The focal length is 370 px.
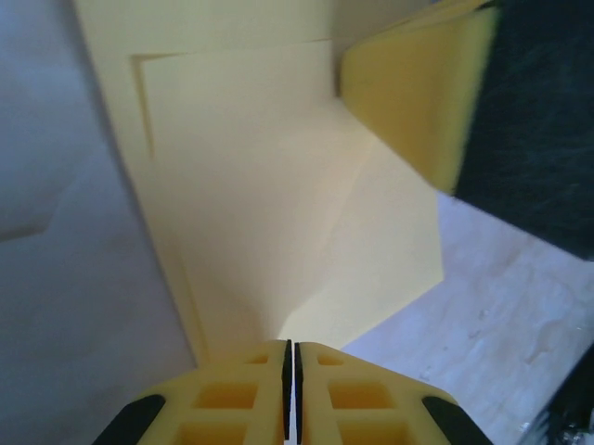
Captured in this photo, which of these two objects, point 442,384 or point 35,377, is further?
point 442,384

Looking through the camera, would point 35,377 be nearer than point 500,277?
Yes

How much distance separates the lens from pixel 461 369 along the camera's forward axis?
180mm

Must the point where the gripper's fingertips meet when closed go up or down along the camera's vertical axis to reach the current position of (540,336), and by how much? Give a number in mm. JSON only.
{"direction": "down", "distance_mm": 38}

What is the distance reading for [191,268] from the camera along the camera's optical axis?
8.6 centimetres

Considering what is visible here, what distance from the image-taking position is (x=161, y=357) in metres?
0.087

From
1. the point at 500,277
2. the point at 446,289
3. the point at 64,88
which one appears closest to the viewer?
the point at 64,88

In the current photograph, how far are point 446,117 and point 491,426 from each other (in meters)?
0.231

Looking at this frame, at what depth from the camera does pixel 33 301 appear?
69 millimetres

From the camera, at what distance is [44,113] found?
6.4cm

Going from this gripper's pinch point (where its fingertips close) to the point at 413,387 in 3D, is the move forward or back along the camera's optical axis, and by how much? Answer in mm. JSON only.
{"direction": "back", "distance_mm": 27}

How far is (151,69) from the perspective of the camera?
2.82 inches

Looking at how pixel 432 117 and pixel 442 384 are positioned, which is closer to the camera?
pixel 432 117

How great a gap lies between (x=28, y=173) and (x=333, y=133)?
0.233 ft

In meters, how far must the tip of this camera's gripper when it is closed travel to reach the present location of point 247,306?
0.018

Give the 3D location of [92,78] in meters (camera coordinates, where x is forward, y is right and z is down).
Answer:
(0.066, -0.036, -0.027)

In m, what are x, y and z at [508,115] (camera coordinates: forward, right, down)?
(0.065, 0.039, -0.020)

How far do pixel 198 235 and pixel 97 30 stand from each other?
0.146 ft

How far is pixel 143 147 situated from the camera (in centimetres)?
7.4

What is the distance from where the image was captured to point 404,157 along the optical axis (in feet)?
0.270

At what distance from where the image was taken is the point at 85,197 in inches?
2.77

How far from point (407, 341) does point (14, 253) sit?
13.3 cm

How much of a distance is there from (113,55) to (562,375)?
14.22 inches

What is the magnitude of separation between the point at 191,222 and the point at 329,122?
45mm

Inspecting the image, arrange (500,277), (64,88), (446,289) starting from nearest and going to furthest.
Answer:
(64,88) → (446,289) → (500,277)

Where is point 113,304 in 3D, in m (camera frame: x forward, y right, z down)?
(0.078, -0.038, 0.017)

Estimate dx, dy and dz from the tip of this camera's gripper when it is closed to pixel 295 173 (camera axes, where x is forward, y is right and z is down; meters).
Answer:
(0.003, 0.000, -0.048)
